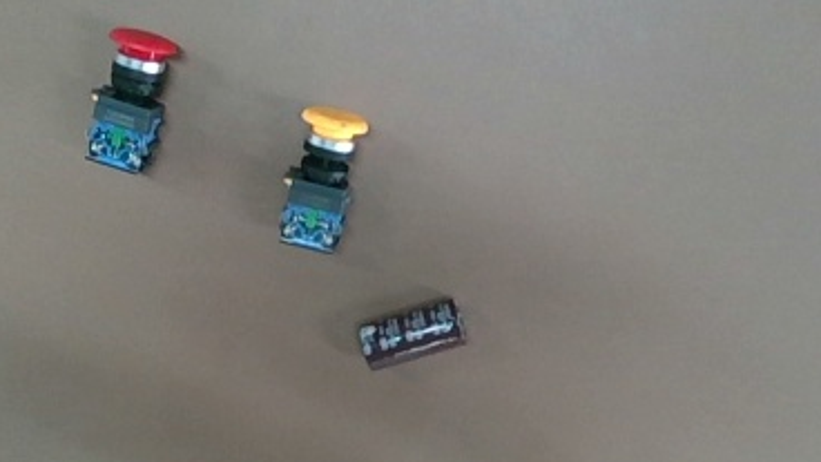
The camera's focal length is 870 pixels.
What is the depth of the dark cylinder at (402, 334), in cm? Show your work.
True span ≈ 6.4 cm
Endpoints: (359, 347), (460, 317)
Apparent span = √((460 − 359)² + (347 − 317)²) = 105 px
Distance from the camera = focal length × true span ÷ apparent span = 870 × 6.4 ÷ 105 = 53.0 cm
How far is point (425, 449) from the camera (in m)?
0.565
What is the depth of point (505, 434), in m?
0.558
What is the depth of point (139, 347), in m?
0.559
